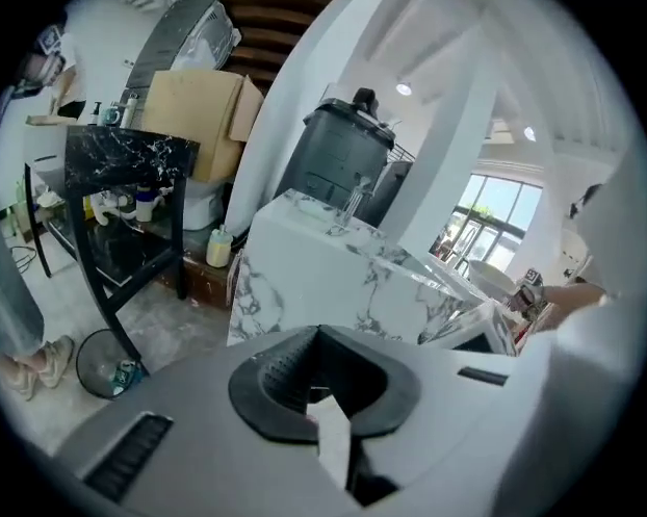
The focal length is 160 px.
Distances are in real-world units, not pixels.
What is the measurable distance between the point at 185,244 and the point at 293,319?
34.81 inches

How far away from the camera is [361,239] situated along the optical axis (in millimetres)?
569

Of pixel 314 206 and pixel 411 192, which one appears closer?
pixel 314 206

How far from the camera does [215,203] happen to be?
989mm

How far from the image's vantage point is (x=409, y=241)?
716 millimetres

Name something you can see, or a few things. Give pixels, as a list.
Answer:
- black table (131, 158)

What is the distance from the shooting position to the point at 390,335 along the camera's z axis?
0.984ft

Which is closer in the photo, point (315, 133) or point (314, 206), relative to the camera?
point (314, 206)

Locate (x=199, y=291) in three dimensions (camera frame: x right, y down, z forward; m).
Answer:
(-0.704, 0.196, 0.738)

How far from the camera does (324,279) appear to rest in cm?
21.4

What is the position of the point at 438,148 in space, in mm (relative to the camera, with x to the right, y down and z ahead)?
(569, -532, 570)

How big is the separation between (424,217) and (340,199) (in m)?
0.472

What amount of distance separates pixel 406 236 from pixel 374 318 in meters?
0.572

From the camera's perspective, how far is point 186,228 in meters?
0.799

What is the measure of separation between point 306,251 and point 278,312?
11.6 cm

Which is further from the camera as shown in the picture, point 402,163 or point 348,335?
point 402,163

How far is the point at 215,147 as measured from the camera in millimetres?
465

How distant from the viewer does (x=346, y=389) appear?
0.077 m
